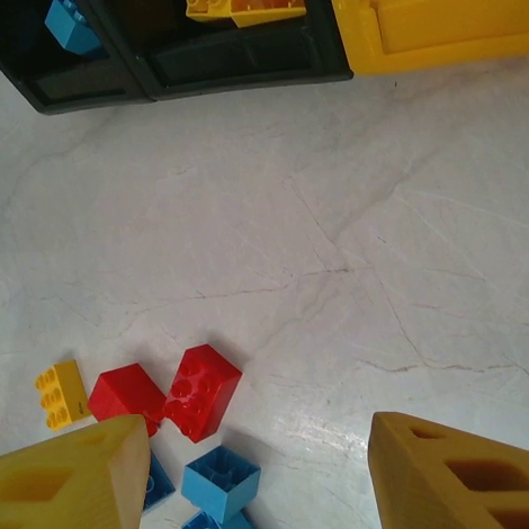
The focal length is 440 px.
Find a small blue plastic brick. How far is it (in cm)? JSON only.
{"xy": [222, 481], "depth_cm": 24.6}
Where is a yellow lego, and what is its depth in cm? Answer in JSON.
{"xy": [64, 400], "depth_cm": 34.2}
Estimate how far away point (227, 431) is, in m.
0.271
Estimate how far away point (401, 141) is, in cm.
20.1
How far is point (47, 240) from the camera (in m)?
0.378
